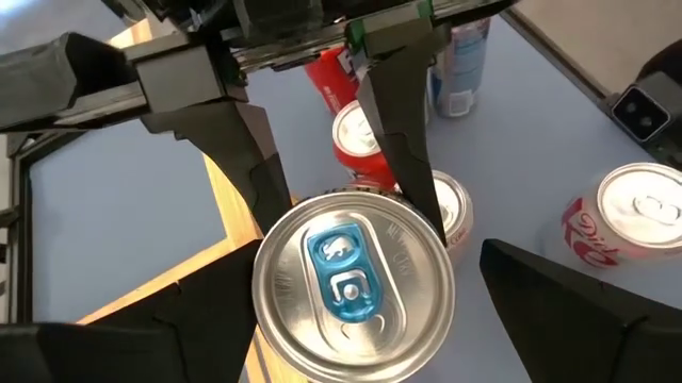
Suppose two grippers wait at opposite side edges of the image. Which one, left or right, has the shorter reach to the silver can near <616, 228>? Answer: Right.
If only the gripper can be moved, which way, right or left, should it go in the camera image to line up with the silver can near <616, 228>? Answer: Right.
